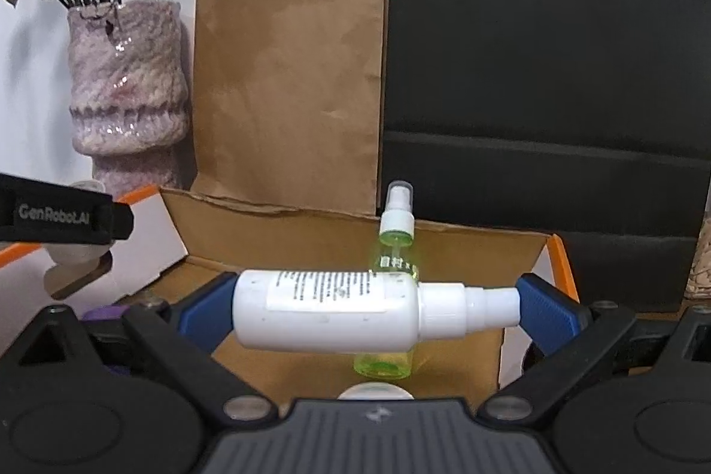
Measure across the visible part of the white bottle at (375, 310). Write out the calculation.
Actual size ≈ 2.4 cm
Opposite edges: (375, 352), (376, 273)
Size in the image = √((376 - 375)² + (352 - 273)²) = 79 px
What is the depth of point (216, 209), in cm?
34.9
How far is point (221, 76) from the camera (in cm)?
40.2
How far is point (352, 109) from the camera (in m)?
0.362
